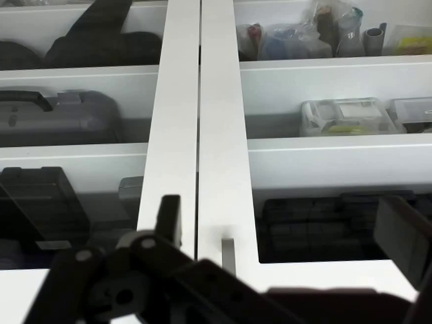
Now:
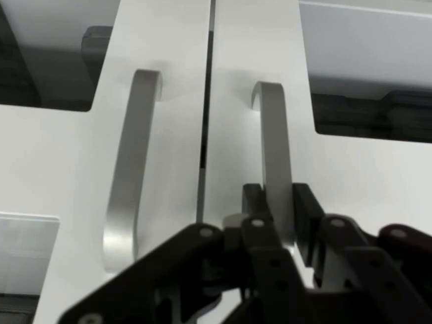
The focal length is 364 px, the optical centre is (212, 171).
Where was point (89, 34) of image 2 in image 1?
[123, 185]
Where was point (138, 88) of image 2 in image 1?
hidden
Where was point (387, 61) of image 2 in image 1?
[332, 174]
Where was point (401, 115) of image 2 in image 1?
[351, 209]
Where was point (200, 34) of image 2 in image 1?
[190, 203]
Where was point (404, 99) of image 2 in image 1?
[351, 199]
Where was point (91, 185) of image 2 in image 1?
hidden
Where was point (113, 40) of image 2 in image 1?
[140, 216]
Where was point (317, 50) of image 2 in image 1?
[279, 174]
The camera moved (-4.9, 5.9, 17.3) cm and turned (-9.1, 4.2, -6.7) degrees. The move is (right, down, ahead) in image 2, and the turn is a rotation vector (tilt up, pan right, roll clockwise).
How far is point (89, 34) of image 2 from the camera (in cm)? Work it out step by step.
In image 1: (123, 185)
Lens distortion: small
With the camera's turn undone = (123, 185) rotated by (9.1, -4.2, 6.7) degrees = (96, 114)
Parallax in y = 114 - 34 = 80 px
Pixels from centre = 114 - 171 = -57 px
Depth = (focal length * move down - pixels from centre * move ahead) / parallax = (364 * 5.9 - (-57) * 17.3) / 80 = (2147.6 - (-986.1)) / 80 = 3133.7 / 80 = 39.2 cm
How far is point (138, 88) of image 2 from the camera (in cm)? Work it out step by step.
In image 1: hidden, so can't triangulate
Depth: about 19.0 cm
